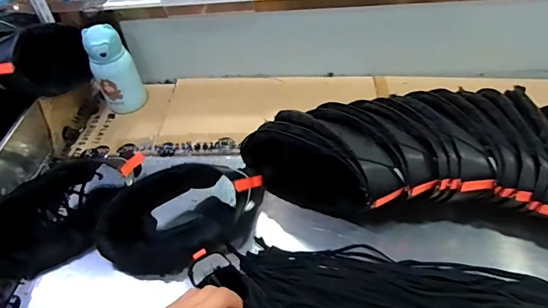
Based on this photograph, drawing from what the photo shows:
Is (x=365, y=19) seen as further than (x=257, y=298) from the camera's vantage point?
Yes

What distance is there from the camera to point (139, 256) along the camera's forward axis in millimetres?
570

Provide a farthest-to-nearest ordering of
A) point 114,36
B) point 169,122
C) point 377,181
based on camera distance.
1. point 169,122
2. point 114,36
3. point 377,181

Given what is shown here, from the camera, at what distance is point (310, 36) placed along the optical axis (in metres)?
0.877

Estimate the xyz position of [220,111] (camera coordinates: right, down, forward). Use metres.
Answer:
(-0.110, -0.086, 0.811)

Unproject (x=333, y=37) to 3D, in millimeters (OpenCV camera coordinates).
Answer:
(133, -258, 879)

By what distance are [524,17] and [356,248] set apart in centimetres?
57.2

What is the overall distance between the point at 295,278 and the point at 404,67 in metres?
0.578

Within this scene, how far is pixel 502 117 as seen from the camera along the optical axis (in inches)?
22.11

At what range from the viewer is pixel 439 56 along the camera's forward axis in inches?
33.67

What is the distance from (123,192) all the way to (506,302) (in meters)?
0.519

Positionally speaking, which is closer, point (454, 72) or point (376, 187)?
point (376, 187)

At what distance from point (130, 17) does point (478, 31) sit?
68.9cm

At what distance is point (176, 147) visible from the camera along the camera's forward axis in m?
0.712

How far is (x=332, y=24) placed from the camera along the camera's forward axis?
855 millimetres

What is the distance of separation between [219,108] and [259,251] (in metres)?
0.352

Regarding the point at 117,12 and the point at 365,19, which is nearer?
the point at 117,12

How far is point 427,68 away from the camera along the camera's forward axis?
877 mm

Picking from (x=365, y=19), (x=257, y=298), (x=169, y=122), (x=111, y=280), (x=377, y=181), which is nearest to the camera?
(x=257, y=298)

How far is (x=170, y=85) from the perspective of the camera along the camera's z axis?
0.836 meters

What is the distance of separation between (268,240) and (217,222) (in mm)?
79

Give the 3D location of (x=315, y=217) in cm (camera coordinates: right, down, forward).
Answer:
(6.4, 9.7, 61.0)

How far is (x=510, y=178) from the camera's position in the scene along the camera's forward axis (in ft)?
1.701
